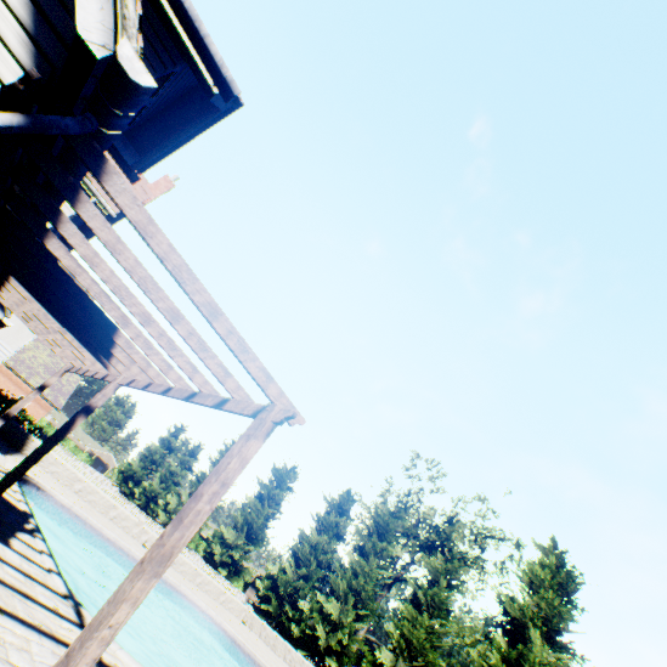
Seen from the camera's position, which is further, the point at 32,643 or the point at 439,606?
the point at 439,606

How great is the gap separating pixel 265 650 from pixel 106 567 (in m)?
10.4

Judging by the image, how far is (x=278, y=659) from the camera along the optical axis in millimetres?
21791

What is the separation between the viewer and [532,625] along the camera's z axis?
69.4 ft

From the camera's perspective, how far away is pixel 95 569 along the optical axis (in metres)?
15.4

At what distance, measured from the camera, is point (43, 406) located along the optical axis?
4072cm

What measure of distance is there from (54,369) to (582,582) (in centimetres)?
5252

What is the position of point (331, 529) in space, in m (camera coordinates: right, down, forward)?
(-0.38, 15.77, 31.24)

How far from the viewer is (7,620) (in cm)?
402

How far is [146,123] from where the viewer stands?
636 centimetres

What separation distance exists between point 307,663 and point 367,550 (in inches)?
304

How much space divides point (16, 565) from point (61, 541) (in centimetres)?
1181

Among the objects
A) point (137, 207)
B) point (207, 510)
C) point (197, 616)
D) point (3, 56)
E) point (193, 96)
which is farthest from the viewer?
point (197, 616)

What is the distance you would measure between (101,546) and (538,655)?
21.9m

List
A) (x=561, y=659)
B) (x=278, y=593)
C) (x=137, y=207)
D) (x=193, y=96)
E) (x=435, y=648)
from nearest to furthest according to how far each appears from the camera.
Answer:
1. (x=137, y=207)
2. (x=193, y=96)
3. (x=561, y=659)
4. (x=435, y=648)
5. (x=278, y=593)

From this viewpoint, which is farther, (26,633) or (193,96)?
(193,96)

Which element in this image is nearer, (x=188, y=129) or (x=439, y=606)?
(x=188, y=129)

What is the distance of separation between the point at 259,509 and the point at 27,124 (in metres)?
36.0

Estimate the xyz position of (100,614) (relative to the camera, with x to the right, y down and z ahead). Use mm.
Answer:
(-1733, 2068, 2749)

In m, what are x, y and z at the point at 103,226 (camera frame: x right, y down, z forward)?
(-2.14, -0.99, 3.47)

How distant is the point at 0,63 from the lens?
222 centimetres

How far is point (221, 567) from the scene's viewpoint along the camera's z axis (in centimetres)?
3080

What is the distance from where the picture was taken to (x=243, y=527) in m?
33.3
